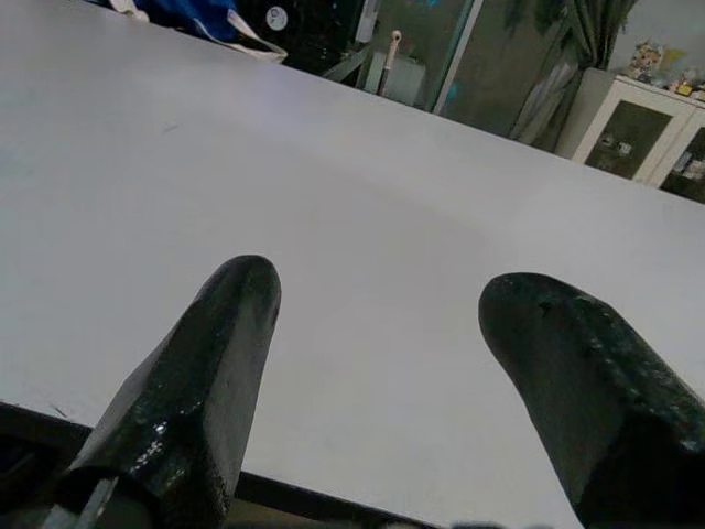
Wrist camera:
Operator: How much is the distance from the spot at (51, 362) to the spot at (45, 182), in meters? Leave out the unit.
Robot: 0.141
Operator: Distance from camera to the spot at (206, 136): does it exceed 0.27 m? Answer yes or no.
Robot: Yes.
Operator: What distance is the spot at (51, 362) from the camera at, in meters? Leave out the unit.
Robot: 0.157
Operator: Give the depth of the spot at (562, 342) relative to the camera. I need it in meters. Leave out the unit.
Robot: 0.074
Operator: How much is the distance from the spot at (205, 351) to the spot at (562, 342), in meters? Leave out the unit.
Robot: 0.057
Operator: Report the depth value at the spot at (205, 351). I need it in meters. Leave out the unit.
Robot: 0.065
